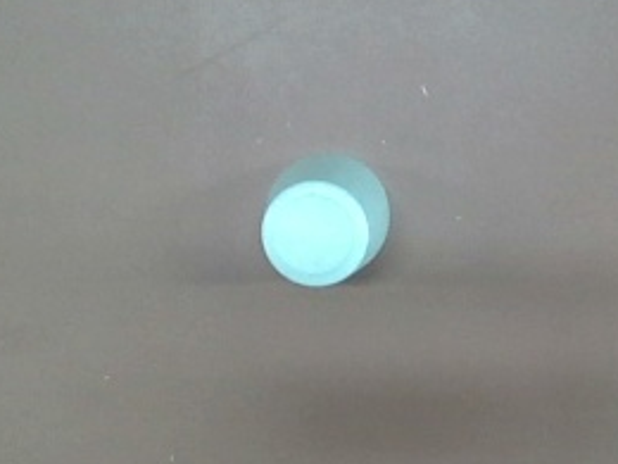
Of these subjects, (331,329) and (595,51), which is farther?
(331,329)

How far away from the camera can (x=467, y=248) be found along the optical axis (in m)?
0.56

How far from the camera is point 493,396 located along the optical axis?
22.59 inches

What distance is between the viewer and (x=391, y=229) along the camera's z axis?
1.855 feet

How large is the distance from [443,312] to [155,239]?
0.18 metres

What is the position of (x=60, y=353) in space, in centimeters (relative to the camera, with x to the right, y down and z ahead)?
(-15.6, 7.7, 59.9)

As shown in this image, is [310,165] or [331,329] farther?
[331,329]

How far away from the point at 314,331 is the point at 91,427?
0.520 feet

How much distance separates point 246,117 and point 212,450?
0.702 feet

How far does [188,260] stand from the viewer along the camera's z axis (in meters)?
0.58

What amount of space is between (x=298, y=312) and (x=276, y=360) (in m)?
0.03

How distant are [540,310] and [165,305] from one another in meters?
0.23

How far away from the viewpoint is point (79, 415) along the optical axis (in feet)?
1.98

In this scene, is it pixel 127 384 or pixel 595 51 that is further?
pixel 127 384

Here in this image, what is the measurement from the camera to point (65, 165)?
0.58 meters

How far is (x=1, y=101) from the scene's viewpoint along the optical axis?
57.9 cm

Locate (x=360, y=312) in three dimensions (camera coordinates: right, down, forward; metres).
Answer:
(0.033, 0.051, 0.575)

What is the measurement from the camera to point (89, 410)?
603mm

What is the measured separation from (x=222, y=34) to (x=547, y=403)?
11.96 inches

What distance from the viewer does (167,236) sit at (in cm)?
58.1

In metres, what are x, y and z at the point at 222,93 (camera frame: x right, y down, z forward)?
(-0.051, -0.083, 0.564)
